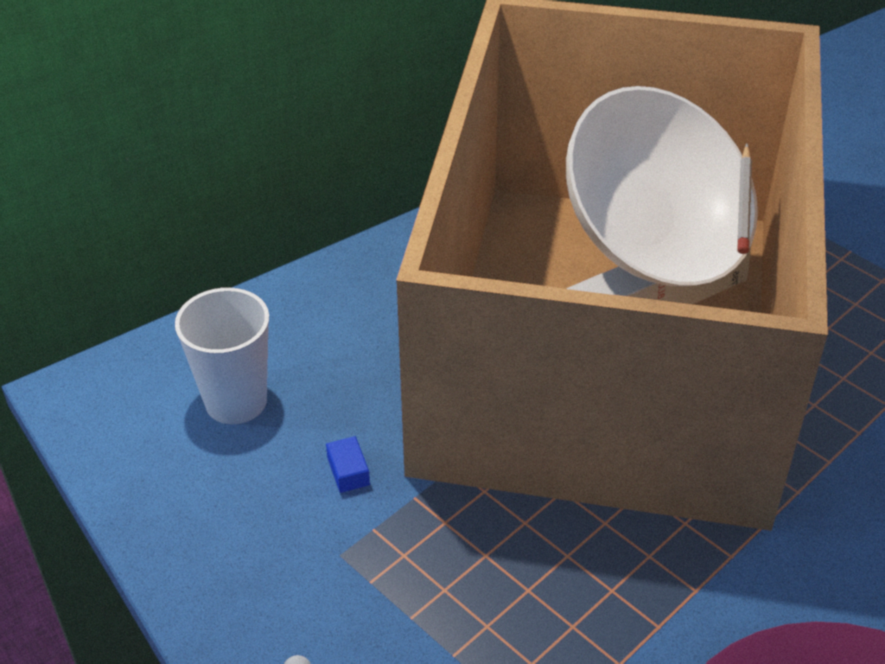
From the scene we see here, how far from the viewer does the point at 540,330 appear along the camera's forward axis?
3.053 feet

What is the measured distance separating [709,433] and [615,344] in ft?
0.365

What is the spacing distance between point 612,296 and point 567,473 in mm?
187

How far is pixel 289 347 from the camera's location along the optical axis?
118.5 cm

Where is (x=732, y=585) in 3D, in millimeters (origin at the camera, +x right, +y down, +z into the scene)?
(223, 195, 999)

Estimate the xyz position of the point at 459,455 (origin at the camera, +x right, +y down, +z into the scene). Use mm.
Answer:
(14, 99, 1044)

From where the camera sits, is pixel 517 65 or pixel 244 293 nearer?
pixel 244 293

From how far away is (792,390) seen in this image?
924 mm

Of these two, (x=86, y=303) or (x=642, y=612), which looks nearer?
(x=642, y=612)

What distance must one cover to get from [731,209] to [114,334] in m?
0.657

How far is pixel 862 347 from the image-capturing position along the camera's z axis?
3.878ft

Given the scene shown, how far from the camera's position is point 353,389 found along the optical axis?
1.148 metres

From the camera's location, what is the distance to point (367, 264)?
1.266 m

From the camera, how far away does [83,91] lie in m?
1.180

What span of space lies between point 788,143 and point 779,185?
44 millimetres

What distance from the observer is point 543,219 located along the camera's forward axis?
1.310 metres
